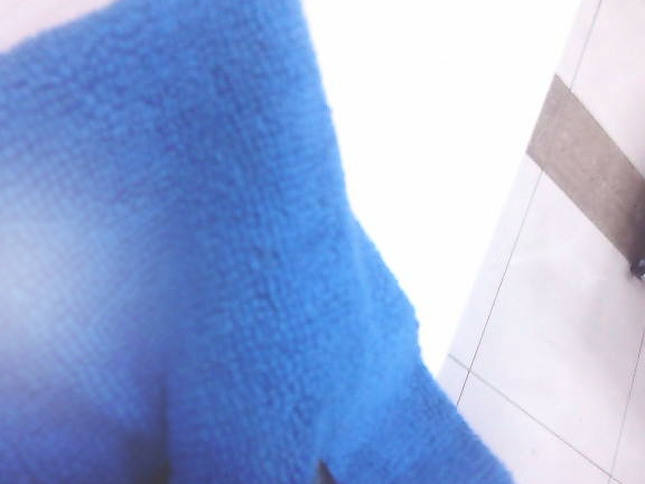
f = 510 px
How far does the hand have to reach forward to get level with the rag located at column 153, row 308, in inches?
0.3
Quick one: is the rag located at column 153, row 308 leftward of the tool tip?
Yep
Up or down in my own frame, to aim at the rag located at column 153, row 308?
up
